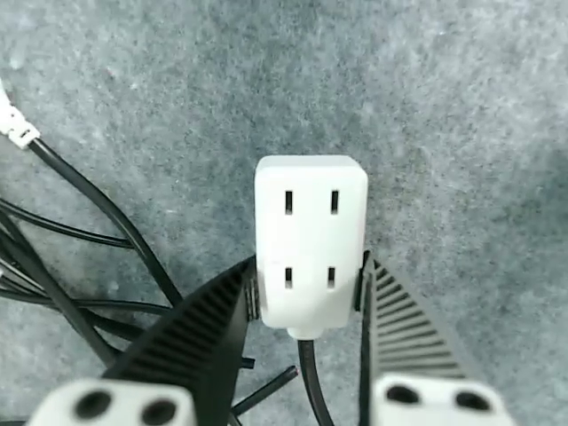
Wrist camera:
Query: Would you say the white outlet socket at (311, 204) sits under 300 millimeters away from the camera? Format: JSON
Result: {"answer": true}
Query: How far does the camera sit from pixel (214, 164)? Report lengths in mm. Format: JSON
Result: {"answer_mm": 155}
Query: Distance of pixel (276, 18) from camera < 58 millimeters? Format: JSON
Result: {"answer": false}
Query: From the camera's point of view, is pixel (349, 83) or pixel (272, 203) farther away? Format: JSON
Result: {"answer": "pixel (349, 83)"}
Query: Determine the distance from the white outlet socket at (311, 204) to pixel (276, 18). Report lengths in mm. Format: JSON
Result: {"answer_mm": 66}
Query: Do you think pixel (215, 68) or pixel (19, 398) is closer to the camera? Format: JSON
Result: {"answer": "pixel (215, 68)"}
